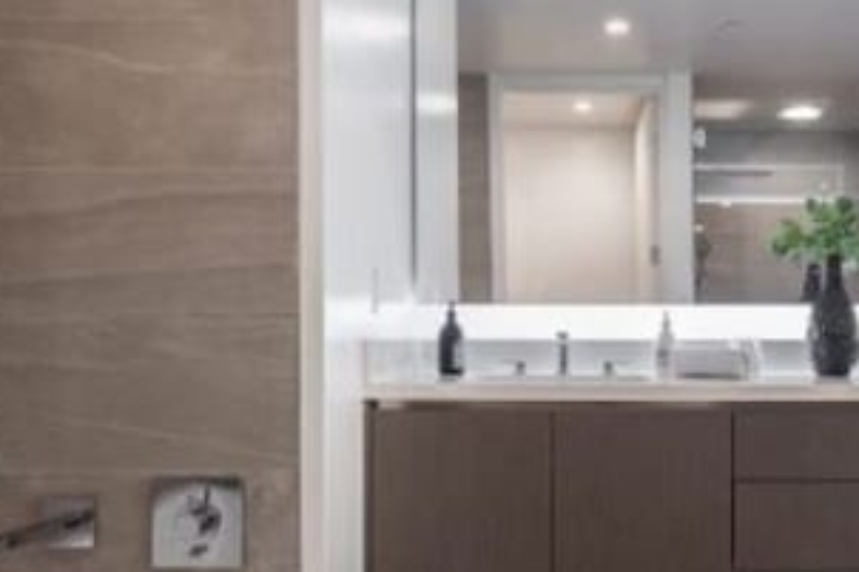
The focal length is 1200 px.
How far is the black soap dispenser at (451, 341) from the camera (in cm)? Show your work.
Opposite edges: (450, 303), (449, 378)
Real size ≈ 19.3 cm
Size in pixels = sqrt((450 - 449)^2 + (378 - 303)^2) = 75 px
Depth = focal length * real size / size in pixels = 1200 * 19.3 / 75 = 308.8 cm
